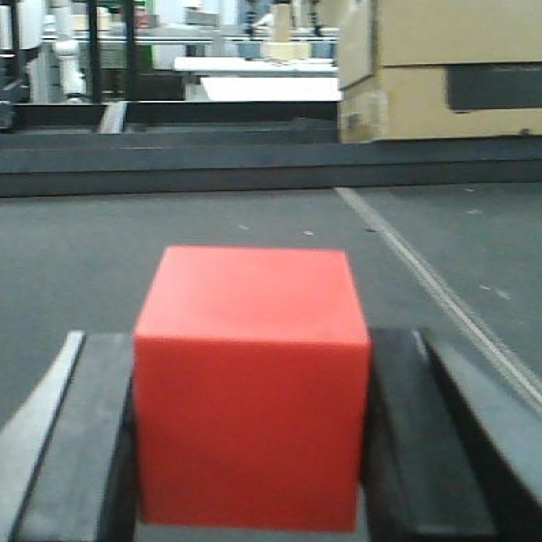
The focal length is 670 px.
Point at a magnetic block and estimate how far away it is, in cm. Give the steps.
Position in the image: (251, 337)
Endpoints: (134, 385), (365, 391)
Apparent size = √((365 - 134)² + (391 - 385)²) = 231 px
Actual size ≈ 3.4 cm
Distance = focal length × actual size / apparent size = 670 × 3.4 / 231 = 9.9 cm
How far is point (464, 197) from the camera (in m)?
1.077
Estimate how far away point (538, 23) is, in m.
1.097
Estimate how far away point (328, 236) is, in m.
0.924
